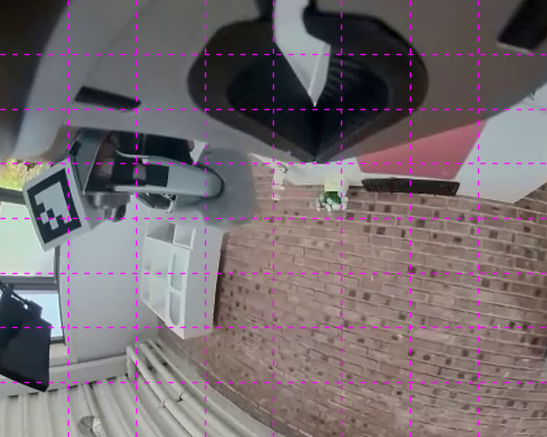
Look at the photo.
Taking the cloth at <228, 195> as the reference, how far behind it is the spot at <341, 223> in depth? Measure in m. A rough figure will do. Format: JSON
{"estimate_m": 0.82}

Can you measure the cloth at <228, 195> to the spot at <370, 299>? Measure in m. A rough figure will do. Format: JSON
{"estimate_m": 0.93}

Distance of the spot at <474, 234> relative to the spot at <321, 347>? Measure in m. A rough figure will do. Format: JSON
{"estimate_m": 1.02}

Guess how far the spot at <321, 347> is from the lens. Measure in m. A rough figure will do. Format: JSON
{"estimate_m": 0.94}

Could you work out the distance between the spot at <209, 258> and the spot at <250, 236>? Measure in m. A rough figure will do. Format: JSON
{"estimate_m": 0.35}

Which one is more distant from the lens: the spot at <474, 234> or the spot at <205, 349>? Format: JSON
{"estimate": "spot at <205, 349>"}

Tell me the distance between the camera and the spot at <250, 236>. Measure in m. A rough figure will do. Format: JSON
{"estimate_m": 1.45}

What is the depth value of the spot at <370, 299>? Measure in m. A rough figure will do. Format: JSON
{"estimate_m": 0.84}

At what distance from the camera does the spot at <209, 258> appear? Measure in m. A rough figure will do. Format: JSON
{"estimate_m": 1.44}

